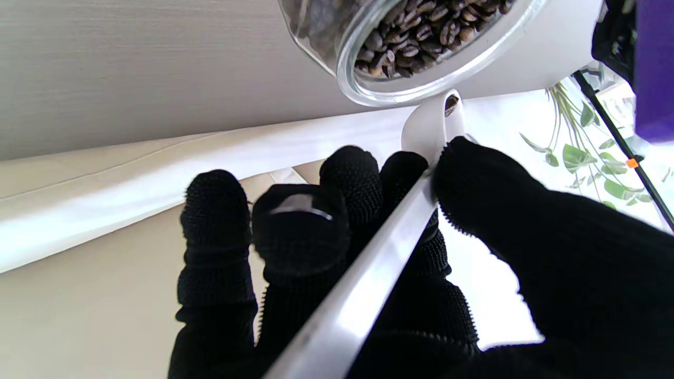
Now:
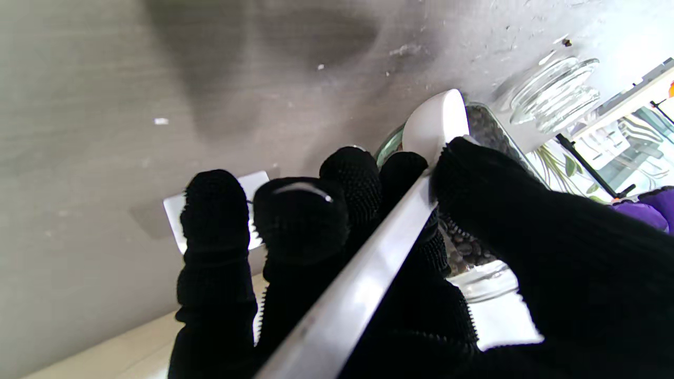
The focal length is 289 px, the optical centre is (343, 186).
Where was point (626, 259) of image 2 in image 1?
on the gripper
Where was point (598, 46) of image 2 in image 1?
out of view
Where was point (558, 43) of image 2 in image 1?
out of view
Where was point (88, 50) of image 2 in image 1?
out of view
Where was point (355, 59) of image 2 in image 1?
out of view
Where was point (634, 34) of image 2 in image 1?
out of view
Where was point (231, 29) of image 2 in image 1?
out of view
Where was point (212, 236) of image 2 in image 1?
on the gripper
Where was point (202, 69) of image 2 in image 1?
out of view
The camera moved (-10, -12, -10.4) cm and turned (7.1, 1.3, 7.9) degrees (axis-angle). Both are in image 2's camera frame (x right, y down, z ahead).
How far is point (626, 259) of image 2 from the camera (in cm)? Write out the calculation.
Same point in image 1: it moves with the camera, so can't triangulate
Depth ~ 4.9 cm
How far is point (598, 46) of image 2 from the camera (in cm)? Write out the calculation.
Same point in image 1: out of view, so can't triangulate
Depth ~ 30.6 cm
